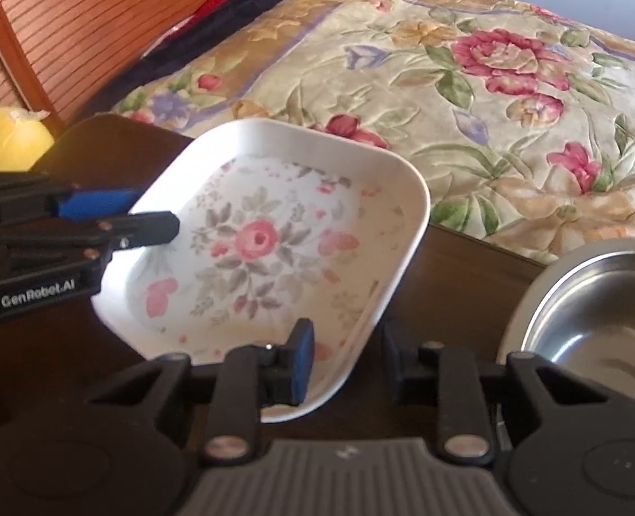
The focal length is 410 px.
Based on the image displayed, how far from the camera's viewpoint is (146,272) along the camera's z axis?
19.9cm

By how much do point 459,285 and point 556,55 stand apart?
32.96 inches

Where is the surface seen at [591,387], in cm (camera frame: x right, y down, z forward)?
(5.4, 2.7, 6.5)

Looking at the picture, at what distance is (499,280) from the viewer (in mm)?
182

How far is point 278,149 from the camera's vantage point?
225mm

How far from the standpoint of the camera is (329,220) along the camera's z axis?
0.639 ft

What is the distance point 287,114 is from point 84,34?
18.56 inches

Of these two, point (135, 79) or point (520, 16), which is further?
point (520, 16)

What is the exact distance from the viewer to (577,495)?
0.134ft

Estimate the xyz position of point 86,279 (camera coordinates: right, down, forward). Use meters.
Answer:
(-0.098, 0.010, 0.154)

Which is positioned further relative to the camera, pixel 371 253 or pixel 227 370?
pixel 371 253

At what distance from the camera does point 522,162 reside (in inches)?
22.52

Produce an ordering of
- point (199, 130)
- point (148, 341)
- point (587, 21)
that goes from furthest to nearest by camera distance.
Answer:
point (587, 21) → point (199, 130) → point (148, 341)

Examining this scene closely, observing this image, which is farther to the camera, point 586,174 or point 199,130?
point 199,130

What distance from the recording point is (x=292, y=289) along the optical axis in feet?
0.586

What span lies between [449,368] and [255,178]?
167 mm

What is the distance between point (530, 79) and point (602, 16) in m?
1.107

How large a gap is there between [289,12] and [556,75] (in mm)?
625

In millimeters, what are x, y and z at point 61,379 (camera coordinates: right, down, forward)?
(-141, 68, 186)

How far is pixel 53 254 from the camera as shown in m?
0.144

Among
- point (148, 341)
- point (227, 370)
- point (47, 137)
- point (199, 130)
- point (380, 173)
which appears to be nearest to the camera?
point (227, 370)

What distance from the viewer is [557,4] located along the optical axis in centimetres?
126.0

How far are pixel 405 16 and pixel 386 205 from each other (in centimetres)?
88.1
